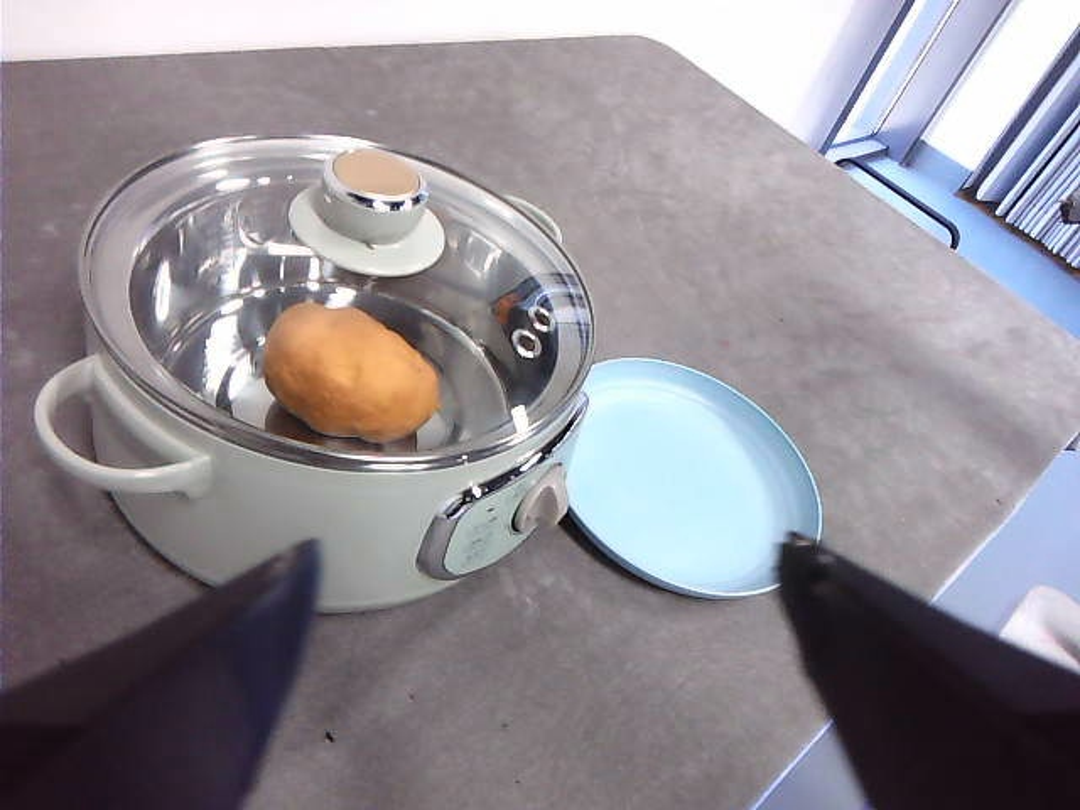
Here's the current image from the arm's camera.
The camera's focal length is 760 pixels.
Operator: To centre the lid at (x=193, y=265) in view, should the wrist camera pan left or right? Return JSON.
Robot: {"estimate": "left"}
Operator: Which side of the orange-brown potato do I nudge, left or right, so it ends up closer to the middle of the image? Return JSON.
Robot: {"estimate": "left"}
